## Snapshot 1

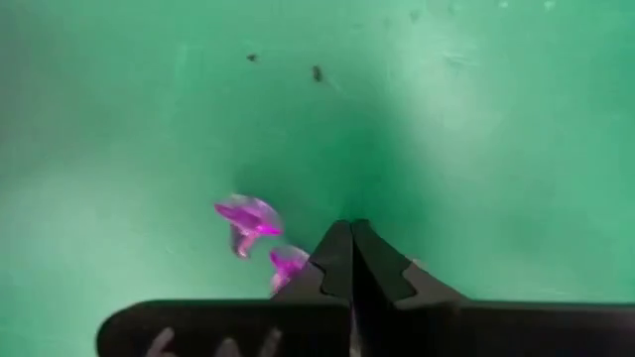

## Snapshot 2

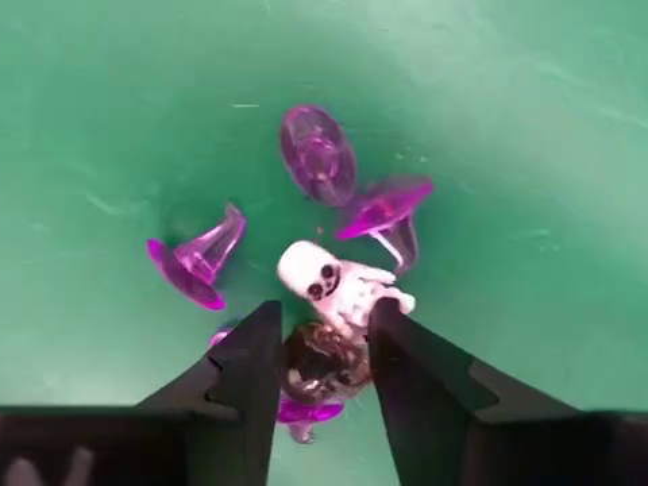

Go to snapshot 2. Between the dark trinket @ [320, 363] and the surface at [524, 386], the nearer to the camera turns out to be the surface at [524, 386].
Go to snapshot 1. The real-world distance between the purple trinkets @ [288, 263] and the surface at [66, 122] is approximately 93 mm.
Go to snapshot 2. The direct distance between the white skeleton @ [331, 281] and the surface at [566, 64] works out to 64 mm.
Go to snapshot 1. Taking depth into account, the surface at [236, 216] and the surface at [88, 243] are 61 mm apart.
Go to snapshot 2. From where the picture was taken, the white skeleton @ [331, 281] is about 98 mm away.
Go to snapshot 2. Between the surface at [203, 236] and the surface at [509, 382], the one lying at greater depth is the surface at [203, 236].
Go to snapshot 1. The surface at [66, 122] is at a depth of 113 mm.
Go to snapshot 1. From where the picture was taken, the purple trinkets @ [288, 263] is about 114 mm away.
